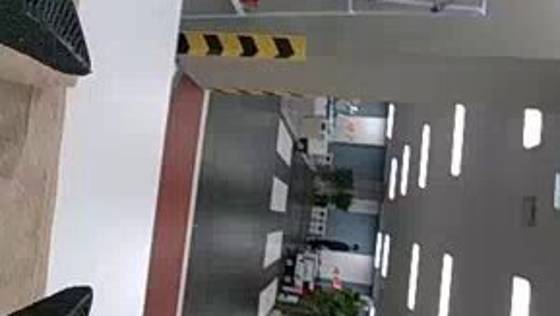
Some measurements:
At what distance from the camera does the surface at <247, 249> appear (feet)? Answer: 16.9
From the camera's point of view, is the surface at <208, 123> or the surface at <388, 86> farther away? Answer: surface at <208, 123>
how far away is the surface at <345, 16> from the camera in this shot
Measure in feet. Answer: 7.0
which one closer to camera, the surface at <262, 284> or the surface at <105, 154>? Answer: surface at <105, 154>
